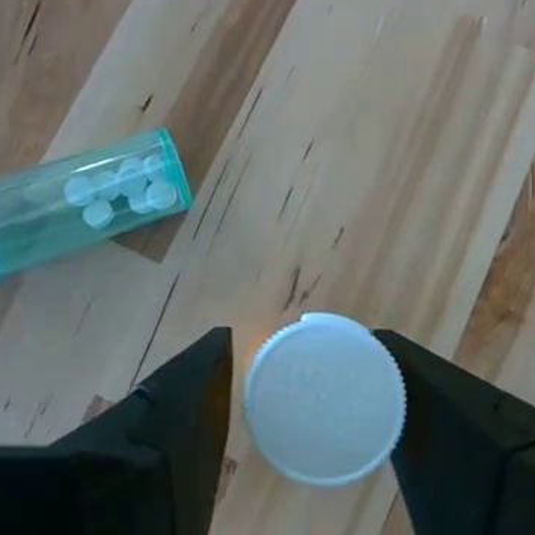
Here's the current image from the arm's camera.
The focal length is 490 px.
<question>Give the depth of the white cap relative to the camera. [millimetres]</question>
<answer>76</answer>
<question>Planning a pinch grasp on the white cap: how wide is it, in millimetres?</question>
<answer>25</answer>
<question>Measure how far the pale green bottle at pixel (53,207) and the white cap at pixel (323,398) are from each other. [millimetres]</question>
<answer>91</answer>
